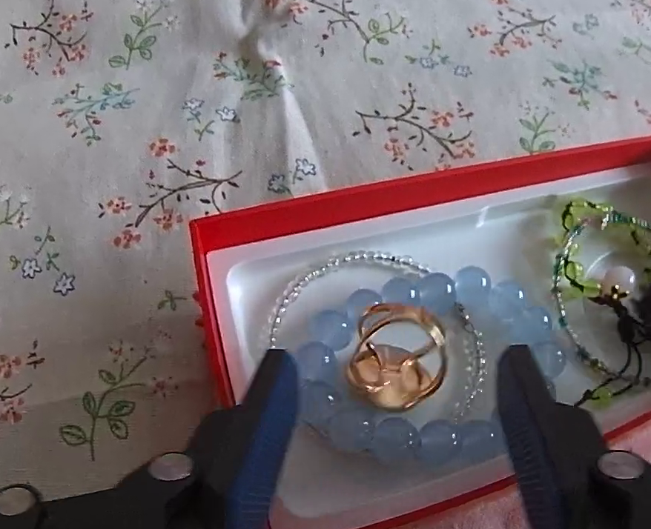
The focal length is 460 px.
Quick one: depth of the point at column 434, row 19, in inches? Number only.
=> 10.9
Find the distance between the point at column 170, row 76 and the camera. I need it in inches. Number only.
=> 10.2
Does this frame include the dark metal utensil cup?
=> No
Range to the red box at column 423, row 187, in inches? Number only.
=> 6.6
